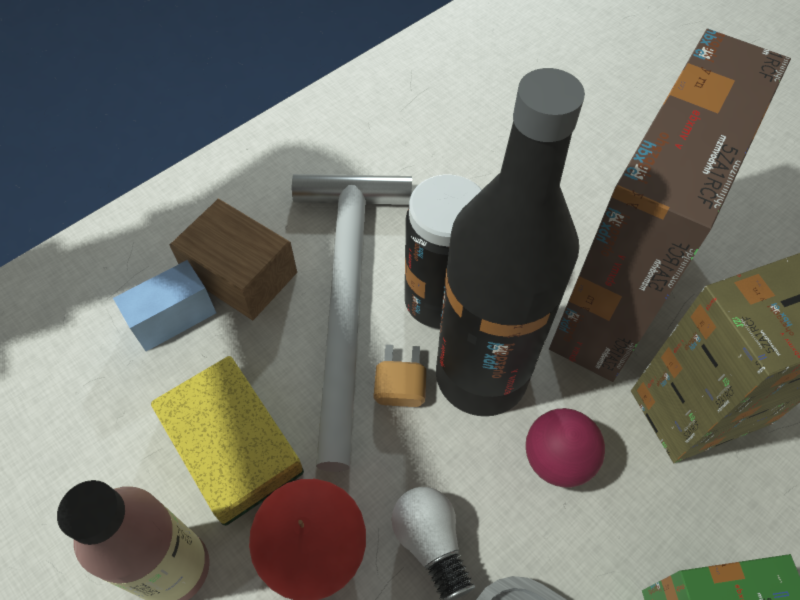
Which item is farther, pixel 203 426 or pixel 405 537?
pixel 203 426

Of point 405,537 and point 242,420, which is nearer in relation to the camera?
point 405,537

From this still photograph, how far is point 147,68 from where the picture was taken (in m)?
1.778

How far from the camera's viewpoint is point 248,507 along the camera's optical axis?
0.512 meters

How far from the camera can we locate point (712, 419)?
467 mm

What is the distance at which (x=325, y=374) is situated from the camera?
1.815 feet

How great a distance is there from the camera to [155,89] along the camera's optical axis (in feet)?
5.707

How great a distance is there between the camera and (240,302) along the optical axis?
582mm

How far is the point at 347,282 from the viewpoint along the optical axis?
0.590 m

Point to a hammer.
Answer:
[344,296]

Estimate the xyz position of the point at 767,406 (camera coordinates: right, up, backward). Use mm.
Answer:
(251, -73, -480)

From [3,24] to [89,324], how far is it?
5.467 ft

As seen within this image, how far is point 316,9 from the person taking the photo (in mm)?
1898

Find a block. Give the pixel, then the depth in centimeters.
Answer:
(236, 258), 57.4 centimeters

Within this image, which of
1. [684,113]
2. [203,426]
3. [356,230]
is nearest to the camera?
[684,113]

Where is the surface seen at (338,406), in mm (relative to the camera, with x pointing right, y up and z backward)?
(-47, -81, -534)

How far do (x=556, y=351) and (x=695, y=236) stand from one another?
20.0cm

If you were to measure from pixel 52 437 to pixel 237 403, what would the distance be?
0.151 metres

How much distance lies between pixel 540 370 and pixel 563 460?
105mm
